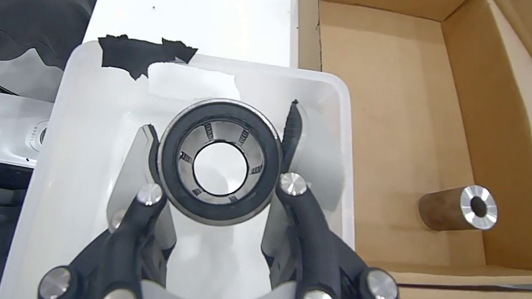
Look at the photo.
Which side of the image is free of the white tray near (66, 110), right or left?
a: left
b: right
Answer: b: right
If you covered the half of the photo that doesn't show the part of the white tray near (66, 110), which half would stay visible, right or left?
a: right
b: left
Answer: b: left
